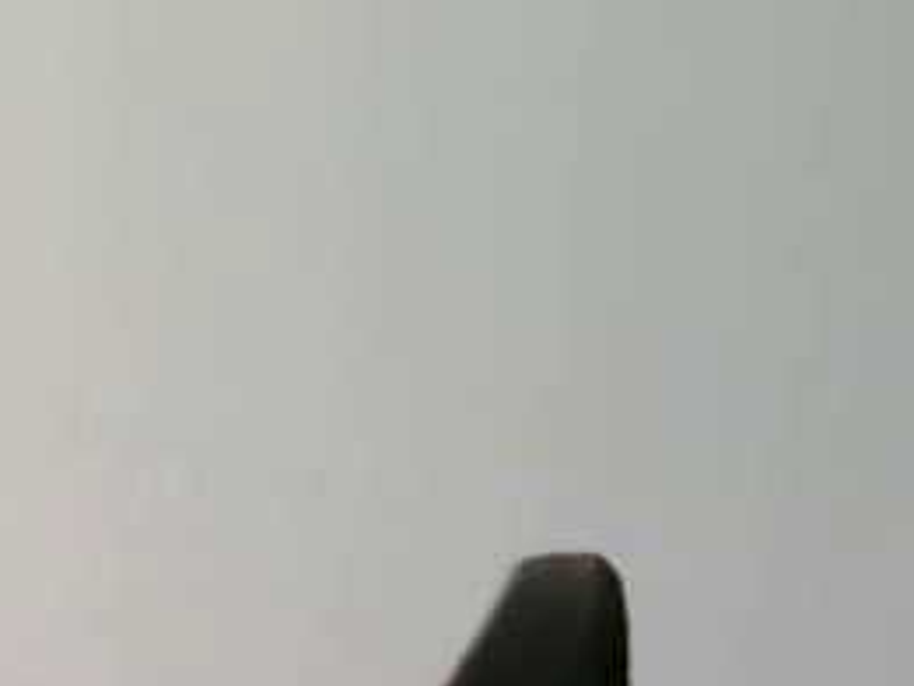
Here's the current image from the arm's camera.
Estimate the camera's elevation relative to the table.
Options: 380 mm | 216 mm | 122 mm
380 mm

